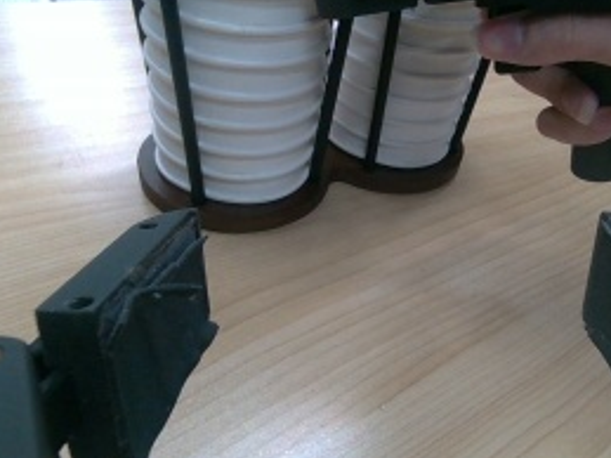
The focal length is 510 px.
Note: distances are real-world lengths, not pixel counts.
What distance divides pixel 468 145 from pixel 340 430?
244 mm

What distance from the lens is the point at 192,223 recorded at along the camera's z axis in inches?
4.01

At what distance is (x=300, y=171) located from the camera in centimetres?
27.8

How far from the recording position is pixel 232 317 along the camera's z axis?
23.1 centimetres

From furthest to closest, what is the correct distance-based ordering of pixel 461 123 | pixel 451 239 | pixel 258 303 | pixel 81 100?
pixel 81 100, pixel 461 123, pixel 451 239, pixel 258 303

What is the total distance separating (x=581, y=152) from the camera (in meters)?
0.21

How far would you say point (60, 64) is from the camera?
0.38 meters

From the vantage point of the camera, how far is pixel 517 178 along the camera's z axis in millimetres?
339

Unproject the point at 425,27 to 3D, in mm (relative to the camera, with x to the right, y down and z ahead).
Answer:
(60, -100, 252)

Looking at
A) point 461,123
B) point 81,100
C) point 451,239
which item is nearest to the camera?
point 451,239

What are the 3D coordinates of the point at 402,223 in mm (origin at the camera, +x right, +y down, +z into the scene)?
(56, -3, 290)

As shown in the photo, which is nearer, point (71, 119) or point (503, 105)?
point (71, 119)

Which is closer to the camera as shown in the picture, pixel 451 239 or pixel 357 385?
pixel 357 385

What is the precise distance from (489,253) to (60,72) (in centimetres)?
31.1

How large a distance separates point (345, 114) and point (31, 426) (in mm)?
265

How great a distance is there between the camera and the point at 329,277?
254mm

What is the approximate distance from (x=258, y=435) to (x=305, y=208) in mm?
129

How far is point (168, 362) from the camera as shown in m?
0.09

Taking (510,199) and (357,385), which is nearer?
(357,385)

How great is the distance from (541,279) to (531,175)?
105 mm

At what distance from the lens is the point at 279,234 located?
274mm

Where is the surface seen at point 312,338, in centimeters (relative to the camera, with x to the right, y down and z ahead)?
(0.4, 4.8, 22.6)

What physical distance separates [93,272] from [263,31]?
15.9 centimetres
